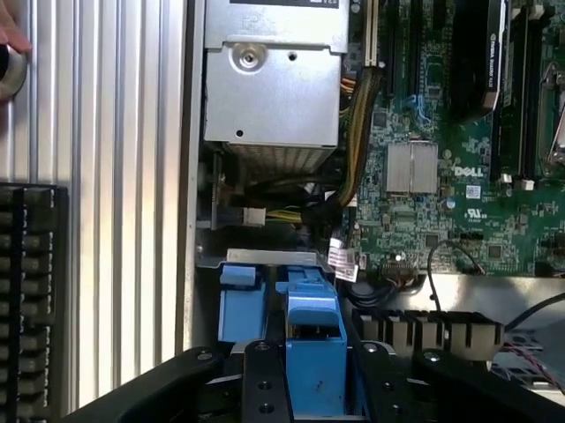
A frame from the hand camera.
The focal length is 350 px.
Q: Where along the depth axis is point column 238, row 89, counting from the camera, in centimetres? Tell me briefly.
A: 16.1 centimetres, roughly.
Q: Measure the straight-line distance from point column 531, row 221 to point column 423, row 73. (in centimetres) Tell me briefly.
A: Looks like 16.6 centimetres.
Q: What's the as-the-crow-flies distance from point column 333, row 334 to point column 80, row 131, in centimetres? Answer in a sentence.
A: It's about 32.0 centimetres.
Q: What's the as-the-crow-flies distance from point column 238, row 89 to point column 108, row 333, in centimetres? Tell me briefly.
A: About 28.9 centimetres.
